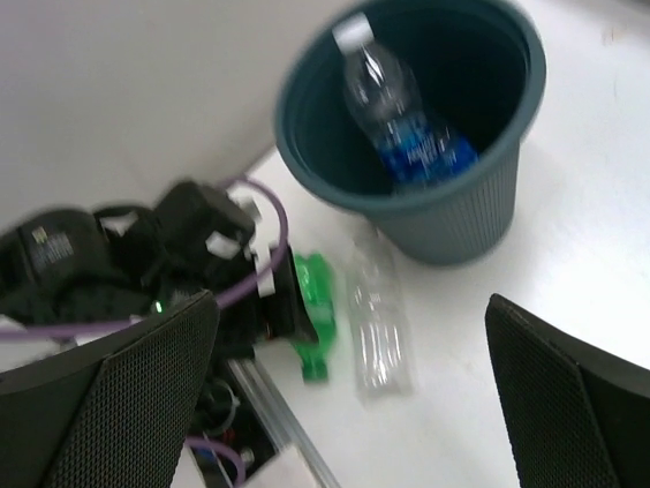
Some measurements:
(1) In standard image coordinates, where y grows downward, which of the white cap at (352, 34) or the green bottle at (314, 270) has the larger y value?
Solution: the green bottle
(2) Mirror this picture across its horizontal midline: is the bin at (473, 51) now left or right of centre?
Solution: right
